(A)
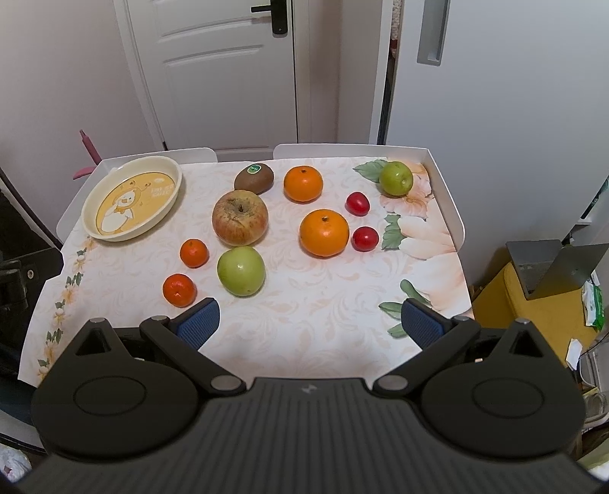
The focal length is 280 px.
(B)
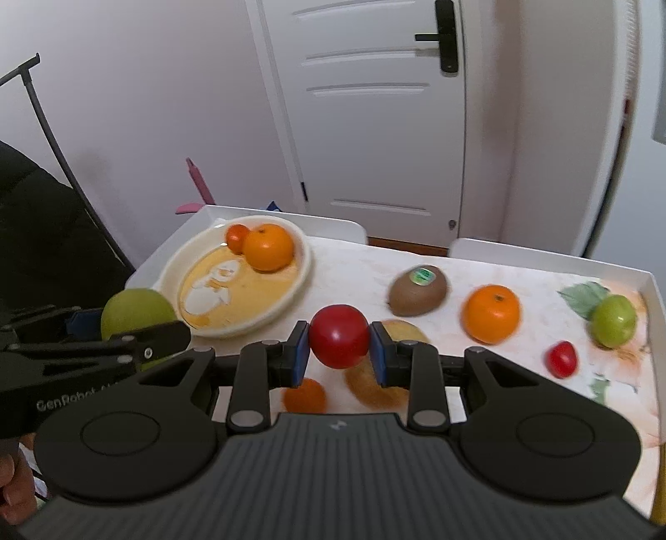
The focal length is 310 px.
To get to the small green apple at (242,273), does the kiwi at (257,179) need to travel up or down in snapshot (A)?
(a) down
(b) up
a
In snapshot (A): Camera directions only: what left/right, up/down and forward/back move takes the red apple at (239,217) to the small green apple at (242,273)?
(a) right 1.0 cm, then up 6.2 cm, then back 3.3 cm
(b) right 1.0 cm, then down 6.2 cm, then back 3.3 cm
b
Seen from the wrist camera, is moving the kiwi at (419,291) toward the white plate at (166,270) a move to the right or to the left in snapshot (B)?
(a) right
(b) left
b
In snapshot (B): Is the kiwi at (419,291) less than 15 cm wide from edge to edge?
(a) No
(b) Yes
b
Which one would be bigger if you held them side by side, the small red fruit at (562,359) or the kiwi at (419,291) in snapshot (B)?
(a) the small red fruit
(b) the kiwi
b
